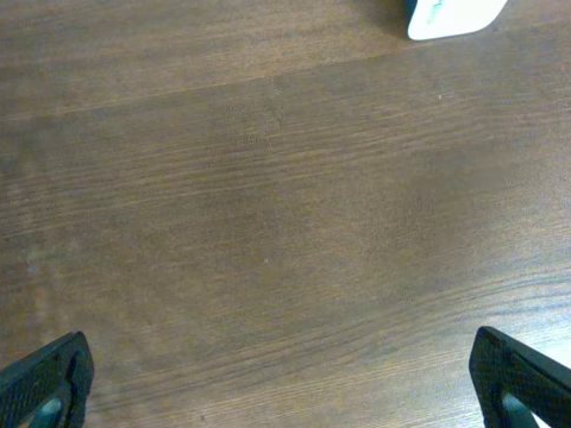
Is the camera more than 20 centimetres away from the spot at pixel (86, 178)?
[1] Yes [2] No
1

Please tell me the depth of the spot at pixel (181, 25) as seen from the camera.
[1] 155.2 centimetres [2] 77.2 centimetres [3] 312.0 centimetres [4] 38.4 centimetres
4

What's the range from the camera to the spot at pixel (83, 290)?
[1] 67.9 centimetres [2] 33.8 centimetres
2

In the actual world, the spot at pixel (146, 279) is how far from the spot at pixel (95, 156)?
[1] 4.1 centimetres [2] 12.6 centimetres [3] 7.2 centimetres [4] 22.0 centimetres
2

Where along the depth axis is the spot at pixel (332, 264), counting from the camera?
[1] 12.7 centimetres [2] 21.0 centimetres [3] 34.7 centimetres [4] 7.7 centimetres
3

